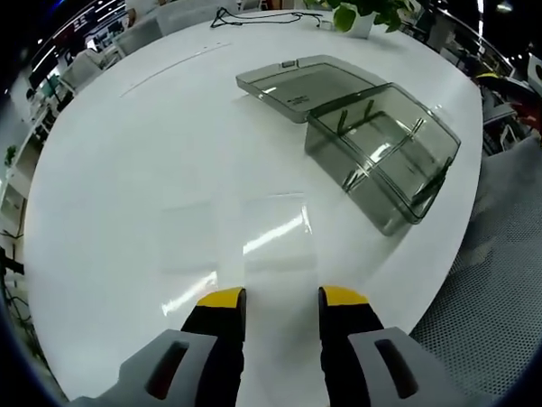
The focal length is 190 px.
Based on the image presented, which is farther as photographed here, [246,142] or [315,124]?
[246,142]

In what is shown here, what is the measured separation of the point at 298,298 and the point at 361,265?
5.4 cm

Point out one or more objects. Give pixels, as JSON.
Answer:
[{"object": "mesh chair", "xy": [519, 261]}]

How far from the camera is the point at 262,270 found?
0.426 ft

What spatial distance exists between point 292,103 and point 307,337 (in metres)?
0.200

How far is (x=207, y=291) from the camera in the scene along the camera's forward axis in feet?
0.403

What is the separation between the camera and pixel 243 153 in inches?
6.83

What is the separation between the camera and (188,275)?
5.02 inches

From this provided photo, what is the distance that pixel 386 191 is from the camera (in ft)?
0.350

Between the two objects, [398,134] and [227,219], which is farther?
[398,134]

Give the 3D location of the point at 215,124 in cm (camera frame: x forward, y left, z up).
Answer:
(19.3, 6.2, 8.7)

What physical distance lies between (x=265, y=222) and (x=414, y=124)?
0.726ft

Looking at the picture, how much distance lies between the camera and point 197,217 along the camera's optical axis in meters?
0.147

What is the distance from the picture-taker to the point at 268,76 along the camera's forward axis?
0.195 metres

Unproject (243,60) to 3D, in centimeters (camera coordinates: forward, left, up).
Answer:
(27.4, 5.3, 26.3)

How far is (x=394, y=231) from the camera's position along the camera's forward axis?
137mm

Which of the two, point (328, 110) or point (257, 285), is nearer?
point (257, 285)

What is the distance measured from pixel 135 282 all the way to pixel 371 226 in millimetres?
206
